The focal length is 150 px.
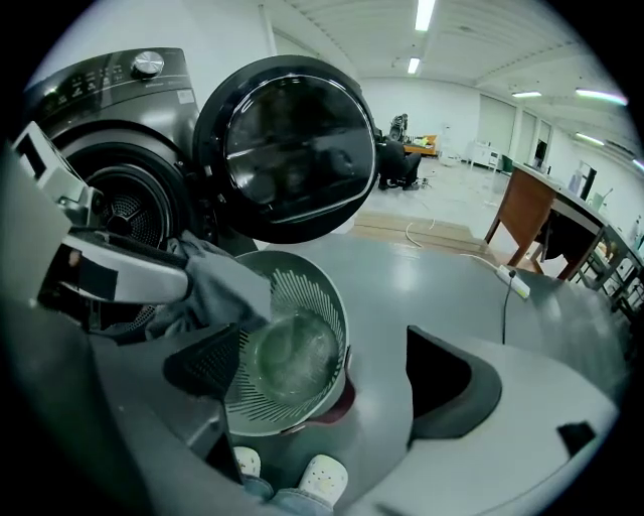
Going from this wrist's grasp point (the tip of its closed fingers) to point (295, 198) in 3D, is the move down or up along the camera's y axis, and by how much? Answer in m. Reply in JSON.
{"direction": "up", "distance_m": 0.178}

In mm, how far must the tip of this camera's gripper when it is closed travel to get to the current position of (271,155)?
303

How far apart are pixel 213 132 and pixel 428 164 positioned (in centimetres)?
459.0

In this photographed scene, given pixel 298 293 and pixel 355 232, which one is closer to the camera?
pixel 298 293

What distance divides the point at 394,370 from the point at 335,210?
18.85 inches

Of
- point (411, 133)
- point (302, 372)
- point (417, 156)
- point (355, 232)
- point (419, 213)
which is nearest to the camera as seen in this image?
point (302, 372)

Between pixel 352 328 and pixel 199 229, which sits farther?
pixel 352 328

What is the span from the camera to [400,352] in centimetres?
36.6

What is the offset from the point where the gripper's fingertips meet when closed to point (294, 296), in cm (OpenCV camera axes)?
(-7.5, 7.0, 33.4)

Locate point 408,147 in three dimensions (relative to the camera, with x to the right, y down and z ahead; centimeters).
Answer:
(267.2, -334.8, 376.9)

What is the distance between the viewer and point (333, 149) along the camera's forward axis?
0.979 ft

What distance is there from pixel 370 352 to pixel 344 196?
435 mm

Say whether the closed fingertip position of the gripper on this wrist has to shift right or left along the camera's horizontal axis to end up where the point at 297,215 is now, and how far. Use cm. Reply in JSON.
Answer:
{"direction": "left", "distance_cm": 4.8}

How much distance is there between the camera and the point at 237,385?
0.945ft

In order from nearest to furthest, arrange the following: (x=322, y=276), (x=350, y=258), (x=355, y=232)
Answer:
(x=322, y=276)
(x=350, y=258)
(x=355, y=232)

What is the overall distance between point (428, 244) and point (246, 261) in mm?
955

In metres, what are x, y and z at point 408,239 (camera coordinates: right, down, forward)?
(0.539, -0.101, 0.877)

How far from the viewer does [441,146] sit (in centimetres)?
345.3

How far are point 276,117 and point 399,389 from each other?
674 mm

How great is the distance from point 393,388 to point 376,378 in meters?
0.053

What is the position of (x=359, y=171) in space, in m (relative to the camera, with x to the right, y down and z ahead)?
(0.093, -0.205, 0.340)

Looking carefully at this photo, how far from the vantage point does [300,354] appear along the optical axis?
425mm

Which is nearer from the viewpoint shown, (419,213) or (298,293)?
(298,293)

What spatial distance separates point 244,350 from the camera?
39.5 centimetres

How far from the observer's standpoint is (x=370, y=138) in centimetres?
30.7

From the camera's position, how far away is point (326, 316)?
40.2cm

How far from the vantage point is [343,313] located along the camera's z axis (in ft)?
0.683
